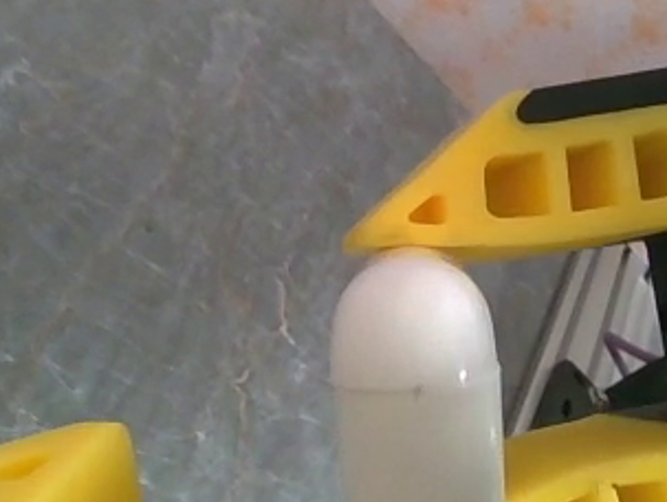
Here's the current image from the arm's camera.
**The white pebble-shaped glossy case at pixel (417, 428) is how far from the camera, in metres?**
Roughly 0.104 metres from the viewpoint.

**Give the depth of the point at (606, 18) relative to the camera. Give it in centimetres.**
Roughly 69.6 centimetres from the viewpoint.

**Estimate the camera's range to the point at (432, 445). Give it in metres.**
The depth is 0.105 metres.

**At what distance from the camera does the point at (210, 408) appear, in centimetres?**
42.1 centimetres, roughly.

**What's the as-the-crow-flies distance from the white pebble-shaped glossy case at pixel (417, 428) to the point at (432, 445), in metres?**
Best guess: 0.003 metres.

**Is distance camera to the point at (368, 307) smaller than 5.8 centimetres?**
No.

